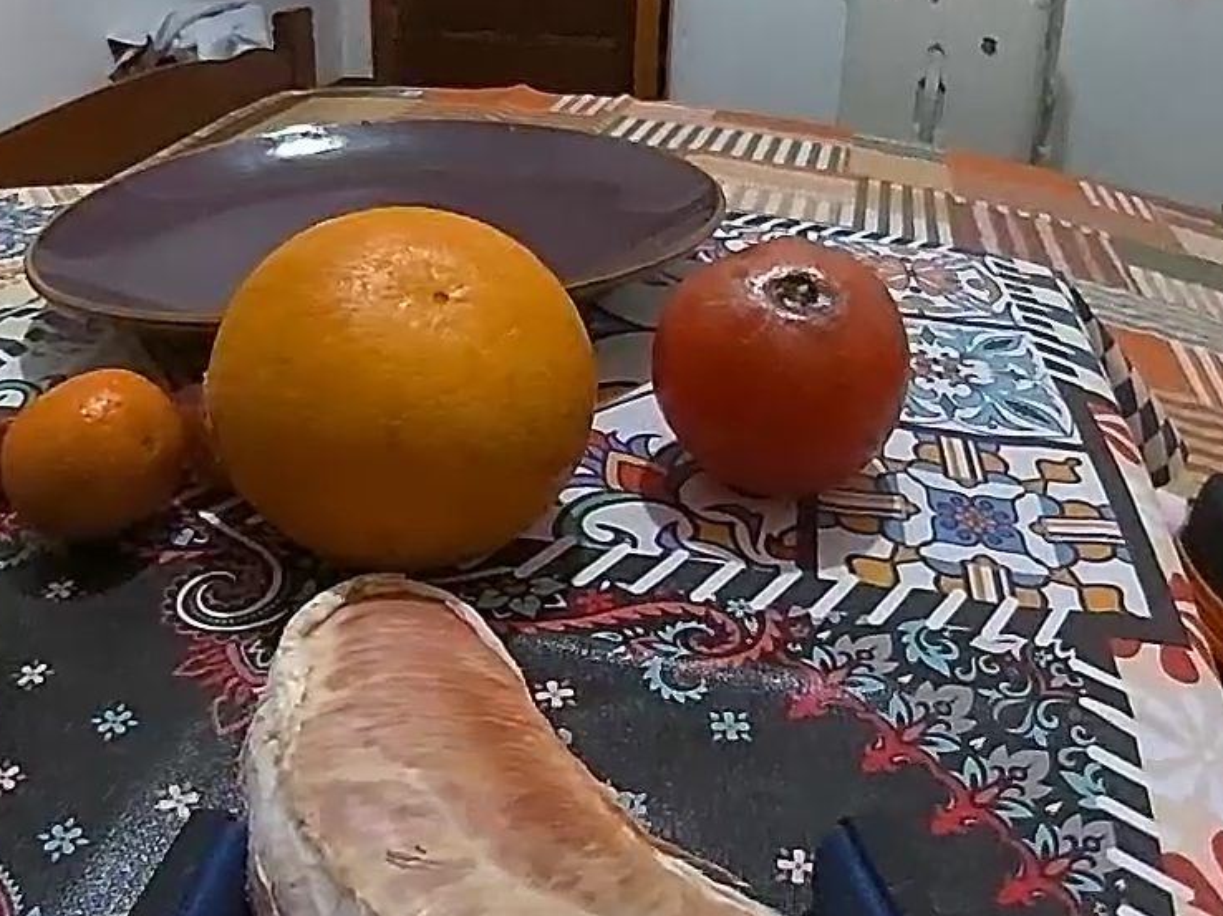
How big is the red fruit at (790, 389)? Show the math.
Actual span ≈ 4.5 cm
Edge pixels: (744, 250), (824, 489)
Apparent span = √((824 - 744)² + (489 - 250)²) = 252 px
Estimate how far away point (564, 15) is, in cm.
246.8
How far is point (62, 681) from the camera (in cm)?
14.7
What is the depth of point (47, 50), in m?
1.582
